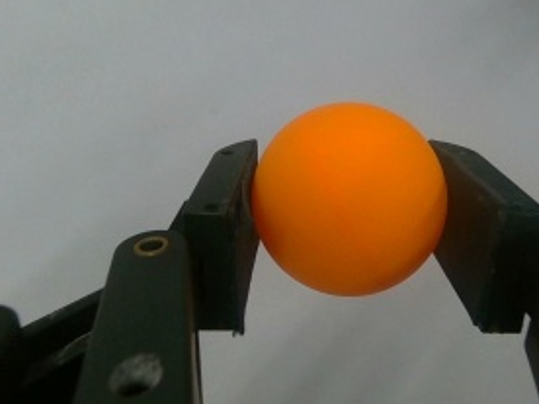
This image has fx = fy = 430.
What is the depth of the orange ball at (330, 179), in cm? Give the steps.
True size ≈ 4.0 cm
Opposite edges: (281, 130), (416, 266)
Size in the image = √((416 - 281)² + (266 - 130)²) = 192 px
Distance from the camera = focal length × true size / size in the image = 430 × 4.0 / 192 = 9.0 cm
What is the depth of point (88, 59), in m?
0.228
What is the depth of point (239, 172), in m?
0.090
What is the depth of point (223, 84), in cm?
22.6
